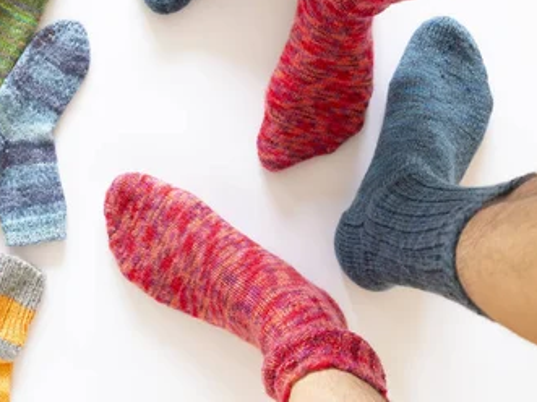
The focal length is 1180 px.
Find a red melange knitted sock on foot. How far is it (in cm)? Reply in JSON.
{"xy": [338, 38], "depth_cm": 97.4}
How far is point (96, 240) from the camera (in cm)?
106.4
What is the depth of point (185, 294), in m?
1.03
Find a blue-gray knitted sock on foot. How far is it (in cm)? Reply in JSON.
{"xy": [422, 171], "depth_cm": 95.0}
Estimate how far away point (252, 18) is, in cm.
106.7
